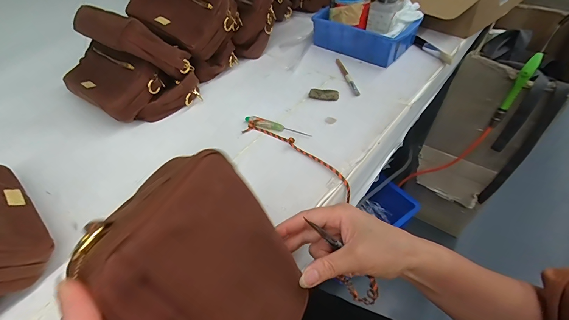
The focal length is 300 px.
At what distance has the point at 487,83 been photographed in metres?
0.739

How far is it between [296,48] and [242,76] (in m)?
0.165

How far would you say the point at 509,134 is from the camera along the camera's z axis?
0.802m

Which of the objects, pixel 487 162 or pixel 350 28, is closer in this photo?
pixel 350 28

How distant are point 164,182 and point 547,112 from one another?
914 mm

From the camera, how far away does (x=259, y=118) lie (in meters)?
0.494

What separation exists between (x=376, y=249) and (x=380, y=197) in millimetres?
933

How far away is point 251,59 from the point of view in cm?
65.4

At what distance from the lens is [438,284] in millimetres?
295

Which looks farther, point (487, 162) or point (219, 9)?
point (487, 162)

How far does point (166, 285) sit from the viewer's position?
164 mm

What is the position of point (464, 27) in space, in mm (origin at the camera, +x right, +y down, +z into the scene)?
(435, -321, 725)

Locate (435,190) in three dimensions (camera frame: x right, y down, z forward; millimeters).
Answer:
(513, 104, 1020)

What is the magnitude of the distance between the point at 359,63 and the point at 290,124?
24.6cm

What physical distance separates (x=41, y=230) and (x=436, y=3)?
2.948 feet

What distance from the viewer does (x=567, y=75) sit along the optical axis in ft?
2.764

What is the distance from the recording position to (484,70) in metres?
0.719

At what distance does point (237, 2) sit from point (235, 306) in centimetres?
58.8

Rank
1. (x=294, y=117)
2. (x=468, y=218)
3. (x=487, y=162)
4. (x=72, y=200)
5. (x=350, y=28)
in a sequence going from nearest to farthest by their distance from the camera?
(x=72, y=200)
(x=294, y=117)
(x=350, y=28)
(x=487, y=162)
(x=468, y=218)

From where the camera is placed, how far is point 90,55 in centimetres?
56.8

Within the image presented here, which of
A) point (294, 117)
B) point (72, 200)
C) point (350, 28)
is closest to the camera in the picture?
point (72, 200)

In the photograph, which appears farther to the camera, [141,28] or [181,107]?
[181,107]

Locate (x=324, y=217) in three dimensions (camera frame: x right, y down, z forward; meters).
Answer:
(0.039, 0.057, 0.296)
